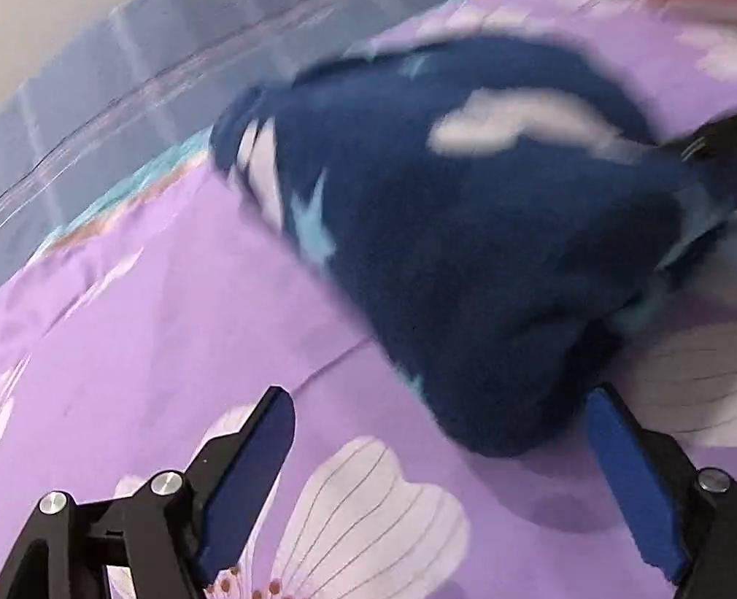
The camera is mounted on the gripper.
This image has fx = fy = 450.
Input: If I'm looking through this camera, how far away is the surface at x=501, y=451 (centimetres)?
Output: 15.5 centimetres, roughly.
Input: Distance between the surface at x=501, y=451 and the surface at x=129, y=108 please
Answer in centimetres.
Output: Around 102.6 centimetres, point to point.
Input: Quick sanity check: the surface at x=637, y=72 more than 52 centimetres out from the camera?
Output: no
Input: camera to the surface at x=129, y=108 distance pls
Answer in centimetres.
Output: Roughly 84.5 centimetres from the viewpoint.
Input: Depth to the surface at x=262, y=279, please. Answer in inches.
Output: Somewhere near 11.6 inches.
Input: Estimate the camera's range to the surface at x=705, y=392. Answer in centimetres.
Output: Around 13.9 centimetres.
